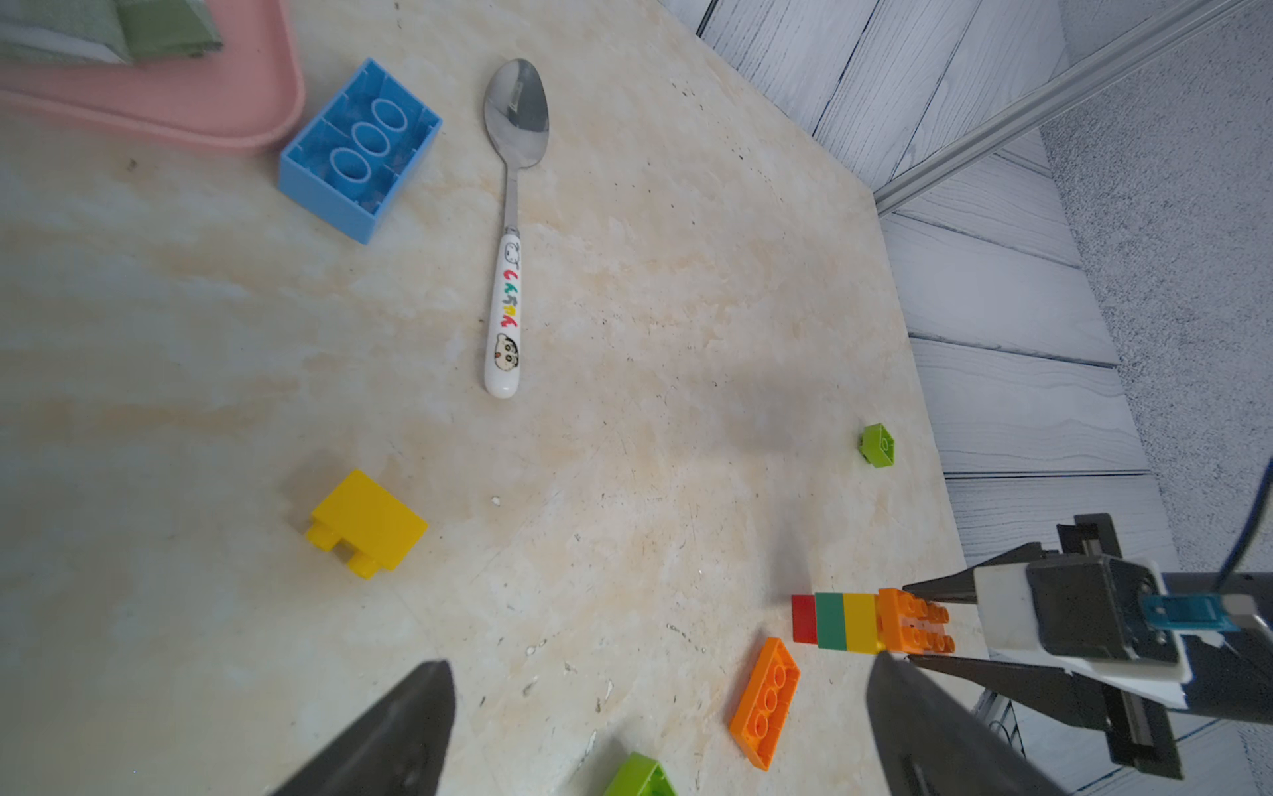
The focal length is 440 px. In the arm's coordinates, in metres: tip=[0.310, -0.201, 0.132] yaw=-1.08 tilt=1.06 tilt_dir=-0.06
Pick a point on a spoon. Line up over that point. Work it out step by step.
Spoon: pixel (514, 109)
Going straight down, the gripper lands at: (447, 643)
Offset right in the picture ≈ -0.012 m (measured in the arm's xy plane; from this camera angle, the point appears right of the landing spot)
Offset up in the picture ≈ 0.250 m
Picture right, in the arm's axes = (cos(yaw), sin(yaw)) = (cos(-1.08), sin(-1.08)) = (0.471, -0.882)
Picture up, in the arm's axes = (-sin(yaw), cos(yaw)) = (0.882, 0.471)
Move = offset right * picture right + offset up * picture up = -0.012 * (0.471, -0.882) + 0.250 * (0.882, 0.471) = (0.215, 0.128) m
New position = tip + move = (0.310, -0.201) + (0.215, 0.128) = (0.525, -0.073) m
Length of the move = sqrt(0.215^2 + 0.128^2) = 0.250 m
Lined up before the move (within 0.02 m)? 0.250 >= 0.02, so no
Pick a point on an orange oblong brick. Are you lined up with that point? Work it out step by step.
Orange oblong brick: pixel (758, 722)
Going straight down, the gripper lands at: (447, 643)
Offset right in the picture ≈ 0.184 m
Offset up in the picture ≈ -0.048 m
Picture right, in the arm's axes = (cos(yaw), sin(yaw)) = (cos(-1.08), sin(-1.08)) = (0.471, -0.882)
Picture up, in the arm's axes = (-sin(yaw), cos(yaw)) = (0.882, 0.471)
Move = offset right * picture right + offset up * picture up = 0.184 * (0.471, -0.882) + (-0.048) * (0.882, 0.471) = (0.044, -0.185) m
New position = tip + move = (0.310, -0.201) + (0.044, -0.185) = (0.354, -0.386) m
Length of the move = sqrt(0.044^2 + (-0.185)^2) = 0.190 m
Lined up (within 0.02 m)? 0.190 >= 0.02, so no
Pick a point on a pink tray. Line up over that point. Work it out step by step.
Pink tray: pixel (223, 101)
Going straight down, the gripper lands at: (447, 643)
Offset right in the picture ≈ -0.110 m
Offset up in the picture ≈ 0.176 m
Picture right, in the arm's axes = (cos(yaw), sin(yaw)) = (cos(-1.08), sin(-1.08)) = (0.471, -0.882)
Picture up, in the arm's axes = (-sin(yaw), cos(yaw)) = (0.882, 0.471)
Move = offset right * picture right + offset up * picture up = -0.110 * (0.471, -0.882) + 0.176 * (0.882, 0.471) = (0.103, 0.180) m
New position = tip + move = (0.310, -0.201) + (0.103, 0.180) = (0.413, -0.021) m
Length of the move = sqrt(0.103^2 + 0.180^2) = 0.207 m
Lined up before the move (within 0.02 m)? 0.207 >= 0.02, so no
